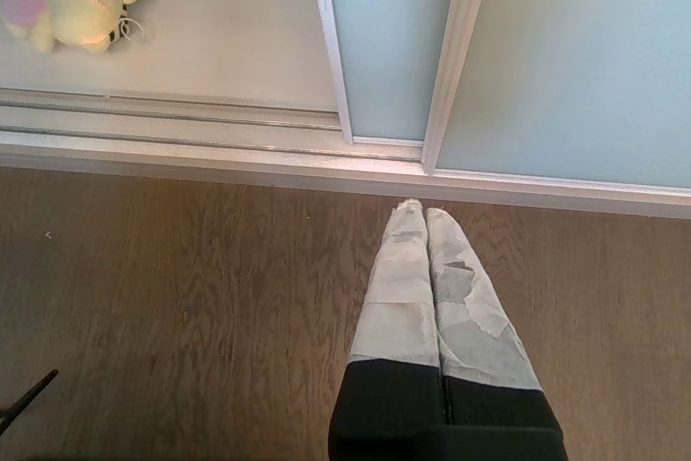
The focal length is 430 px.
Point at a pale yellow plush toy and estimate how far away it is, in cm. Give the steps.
Pixel: (78, 22)
Edge pixels: (7, 26), (119, 26)
Size in pixels = 119 - 7 = 112 px
True size: about 16.0 cm
Distance = focal length * true size / size in pixels = 430 * 16.0 / 112 = 61.4 cm
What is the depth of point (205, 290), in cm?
62.4
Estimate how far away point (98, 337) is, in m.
0.608
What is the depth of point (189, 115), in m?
0.616
